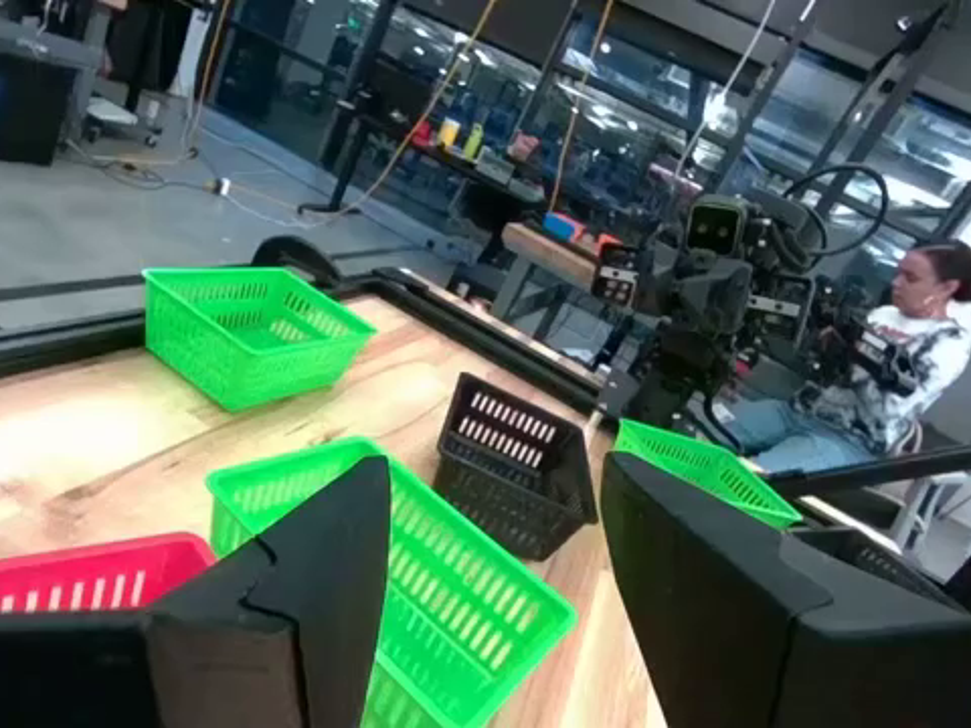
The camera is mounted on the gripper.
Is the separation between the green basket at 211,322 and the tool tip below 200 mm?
no
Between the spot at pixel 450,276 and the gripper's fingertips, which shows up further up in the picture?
The spot at pixel 450,276 is further up in the picture.
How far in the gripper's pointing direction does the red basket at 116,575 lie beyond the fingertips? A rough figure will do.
I'd say 10 cm.
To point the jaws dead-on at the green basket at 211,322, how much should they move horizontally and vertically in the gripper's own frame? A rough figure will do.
It's 16 cm left and 6 cm down in the gripper's frame.
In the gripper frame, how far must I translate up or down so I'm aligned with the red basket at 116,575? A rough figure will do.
The gripper's vertical error to the red basket at 116,575, expressed in its own frame, is 10 cm down.
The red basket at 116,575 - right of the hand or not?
no
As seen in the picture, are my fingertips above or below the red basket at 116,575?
In the picture, the fingertips are above the red basket at 116,575.
